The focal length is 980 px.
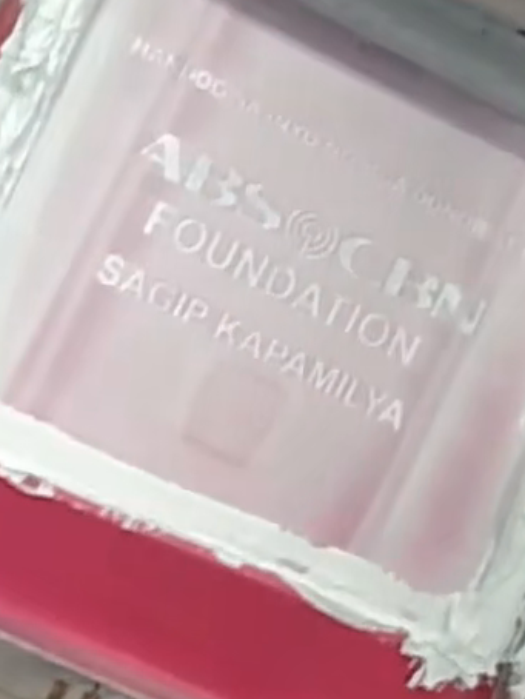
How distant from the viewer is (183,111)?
51.0 cm

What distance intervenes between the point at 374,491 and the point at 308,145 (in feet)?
0.622

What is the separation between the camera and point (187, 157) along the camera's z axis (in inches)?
20.17

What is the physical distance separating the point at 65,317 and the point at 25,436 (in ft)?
0.210

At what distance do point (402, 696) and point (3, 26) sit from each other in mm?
413

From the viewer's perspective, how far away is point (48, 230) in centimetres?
50.2

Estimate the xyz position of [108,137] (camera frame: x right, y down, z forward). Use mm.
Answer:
(-80, -110, 505)

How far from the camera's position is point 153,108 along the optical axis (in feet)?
1.665

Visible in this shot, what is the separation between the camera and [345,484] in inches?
21.00

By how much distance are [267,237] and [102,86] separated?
116 mm

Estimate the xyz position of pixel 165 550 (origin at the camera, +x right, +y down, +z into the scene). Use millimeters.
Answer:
(-51, 104, 518)

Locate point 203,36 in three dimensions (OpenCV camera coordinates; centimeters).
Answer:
(-3.1, -16.4, 50.8)

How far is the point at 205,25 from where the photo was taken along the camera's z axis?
19.98 inches

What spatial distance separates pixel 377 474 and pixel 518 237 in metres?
0.151

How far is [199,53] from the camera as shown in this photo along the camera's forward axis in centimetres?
50.8

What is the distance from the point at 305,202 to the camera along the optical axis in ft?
1.721

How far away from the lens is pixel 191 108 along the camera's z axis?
1.674 feet

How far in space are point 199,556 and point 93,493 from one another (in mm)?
65
